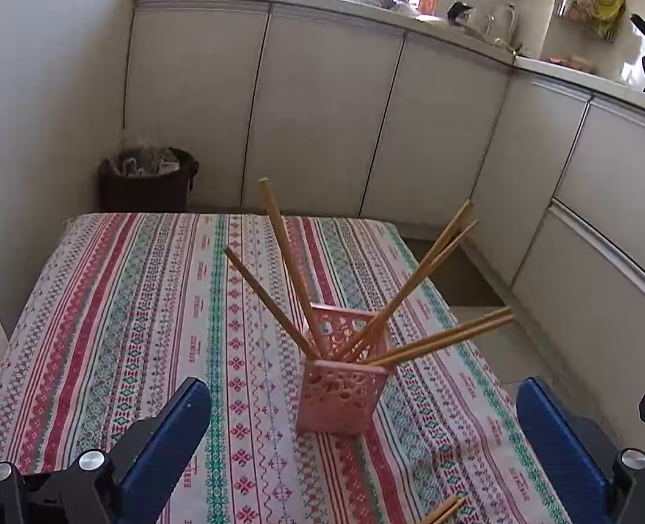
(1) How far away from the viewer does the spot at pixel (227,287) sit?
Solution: 19.5 inches
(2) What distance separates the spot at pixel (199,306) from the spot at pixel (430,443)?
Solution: 12.3 inches
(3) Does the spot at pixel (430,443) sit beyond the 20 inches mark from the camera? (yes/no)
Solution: no
